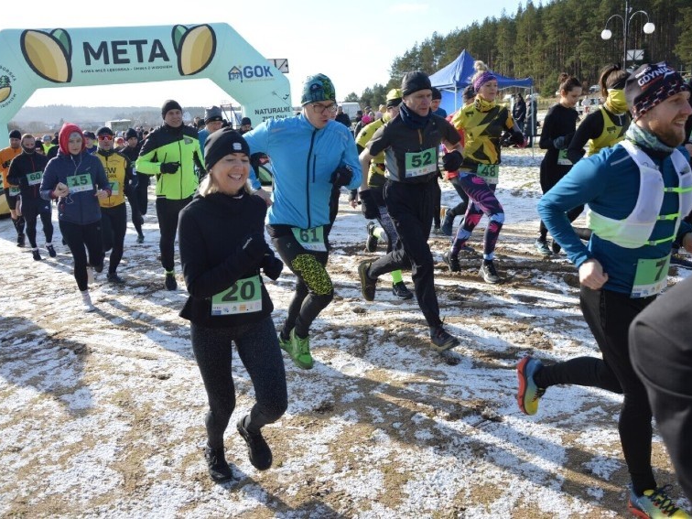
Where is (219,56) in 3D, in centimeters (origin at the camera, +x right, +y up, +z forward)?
(-356, 571, 1566)

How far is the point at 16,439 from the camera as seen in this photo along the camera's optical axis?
373 centimetres

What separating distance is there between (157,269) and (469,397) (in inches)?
223

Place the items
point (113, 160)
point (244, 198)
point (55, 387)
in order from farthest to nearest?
point (113, 160), point (55, 387), point (244, 198)

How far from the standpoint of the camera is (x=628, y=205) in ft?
7.92

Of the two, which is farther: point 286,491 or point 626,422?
point 286,491

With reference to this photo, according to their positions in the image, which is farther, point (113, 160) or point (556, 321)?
point (113, 160)

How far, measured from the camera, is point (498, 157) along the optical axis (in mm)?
6509

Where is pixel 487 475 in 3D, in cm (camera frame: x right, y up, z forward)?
(76, -117, 299)

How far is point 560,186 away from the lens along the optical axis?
2.58 metres

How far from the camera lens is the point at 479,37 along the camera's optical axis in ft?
249

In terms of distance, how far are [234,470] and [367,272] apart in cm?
266

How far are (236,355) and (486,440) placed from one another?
2.36 m

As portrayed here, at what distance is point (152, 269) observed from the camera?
321 inches

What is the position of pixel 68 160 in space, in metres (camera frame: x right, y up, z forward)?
(-3.17, 1.13, 6.38)

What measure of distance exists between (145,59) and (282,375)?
1441 centimetres

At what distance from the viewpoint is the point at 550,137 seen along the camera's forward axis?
672 cm

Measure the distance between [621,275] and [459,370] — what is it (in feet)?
6.44

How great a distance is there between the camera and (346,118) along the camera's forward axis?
14.2 metres

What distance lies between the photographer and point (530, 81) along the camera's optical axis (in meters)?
22.9

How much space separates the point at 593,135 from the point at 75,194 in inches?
225

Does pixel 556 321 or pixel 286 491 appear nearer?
pixel 286 491

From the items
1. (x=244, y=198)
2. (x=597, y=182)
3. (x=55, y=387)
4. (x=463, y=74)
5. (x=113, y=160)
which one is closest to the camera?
(x=597, y=182)
